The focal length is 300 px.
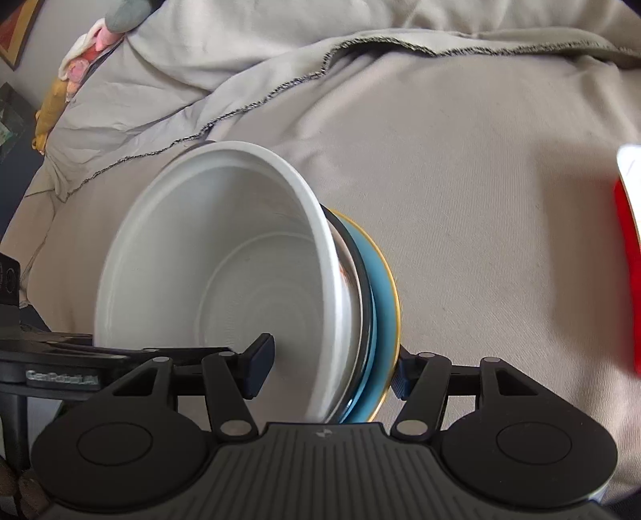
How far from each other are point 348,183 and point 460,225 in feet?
0.339

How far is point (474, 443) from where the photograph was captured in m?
0.048

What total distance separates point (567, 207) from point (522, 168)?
49mm

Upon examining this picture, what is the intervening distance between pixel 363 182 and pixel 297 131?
125 millimetres

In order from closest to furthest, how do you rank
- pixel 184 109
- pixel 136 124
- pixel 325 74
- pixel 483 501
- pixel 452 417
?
pixel 483 501 < pixel 452 417 < pixel 325 74 < pixel 184 109 < pixel 136 124

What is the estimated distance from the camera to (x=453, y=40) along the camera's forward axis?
11.40 inches

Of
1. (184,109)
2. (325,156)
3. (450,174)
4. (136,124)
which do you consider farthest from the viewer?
(136,124)

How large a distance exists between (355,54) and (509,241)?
361 millimetres

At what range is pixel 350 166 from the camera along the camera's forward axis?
256 millimetres

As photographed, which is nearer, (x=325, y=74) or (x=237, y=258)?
(x=237, y=258)

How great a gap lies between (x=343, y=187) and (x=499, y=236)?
0.441 feet

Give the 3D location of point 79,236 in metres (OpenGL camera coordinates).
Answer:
(-0.618, 0.094, -0.562)

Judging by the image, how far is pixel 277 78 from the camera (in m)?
0.411

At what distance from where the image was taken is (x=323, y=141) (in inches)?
11.31

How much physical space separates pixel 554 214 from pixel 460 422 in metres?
0.186

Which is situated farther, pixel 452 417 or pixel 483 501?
pixel 452 417

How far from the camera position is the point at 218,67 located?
448 millimetres

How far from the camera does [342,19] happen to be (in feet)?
1.143

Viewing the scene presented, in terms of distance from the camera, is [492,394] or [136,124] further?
[136,124]

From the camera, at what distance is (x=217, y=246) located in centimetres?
15.4

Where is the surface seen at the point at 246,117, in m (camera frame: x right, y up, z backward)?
(-0.121, 0.241, -0.406)

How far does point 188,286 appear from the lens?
0.509 ft

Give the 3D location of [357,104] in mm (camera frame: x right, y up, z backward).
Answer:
(38, 193, -298)
